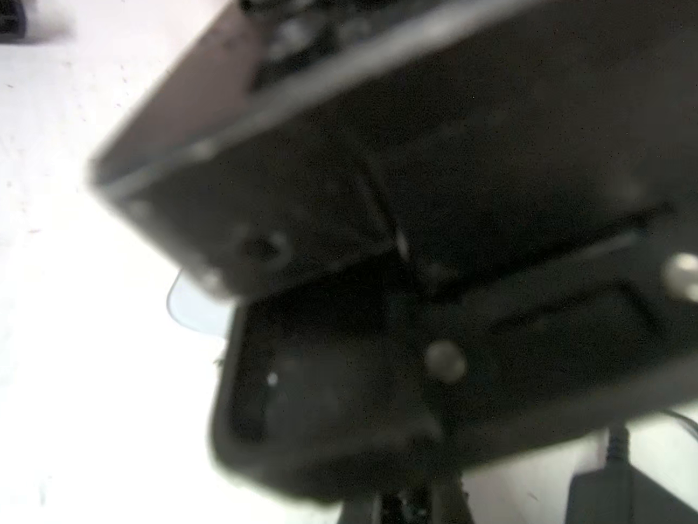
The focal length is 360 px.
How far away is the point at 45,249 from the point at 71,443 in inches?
2.04

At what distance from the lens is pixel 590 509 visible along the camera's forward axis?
9.0cm

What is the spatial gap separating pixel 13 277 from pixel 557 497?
0.538 feet

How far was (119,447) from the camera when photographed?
0.095 m

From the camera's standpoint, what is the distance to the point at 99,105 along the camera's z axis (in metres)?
0.147

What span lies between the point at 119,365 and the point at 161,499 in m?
0.033

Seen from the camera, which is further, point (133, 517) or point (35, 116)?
point (35, 116)

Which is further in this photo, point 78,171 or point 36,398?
point 78,171

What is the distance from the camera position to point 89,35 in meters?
0.165

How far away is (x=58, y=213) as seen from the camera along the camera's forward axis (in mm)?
122

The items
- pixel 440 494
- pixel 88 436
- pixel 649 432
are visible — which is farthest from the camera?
pixel 649 432

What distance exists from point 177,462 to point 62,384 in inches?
1.30

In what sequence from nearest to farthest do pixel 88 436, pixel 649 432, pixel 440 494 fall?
pixel 440 494 → pixel 88 436 → pixel 649 432

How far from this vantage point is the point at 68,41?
16.0 centimetres

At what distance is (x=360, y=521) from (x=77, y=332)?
85 millimetres

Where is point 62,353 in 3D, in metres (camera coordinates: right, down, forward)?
(-0.070, 0.021, 0.103)

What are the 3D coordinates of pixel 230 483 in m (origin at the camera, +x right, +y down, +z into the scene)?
(-0.028, 0.050, 0.095)

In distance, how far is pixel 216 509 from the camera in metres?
0.092

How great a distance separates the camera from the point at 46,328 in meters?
0.106

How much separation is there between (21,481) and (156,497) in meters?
0.026

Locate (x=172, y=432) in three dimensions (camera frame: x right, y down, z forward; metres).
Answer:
(-0.042, 0.039, 0.099)

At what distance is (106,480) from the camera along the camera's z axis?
92 mm
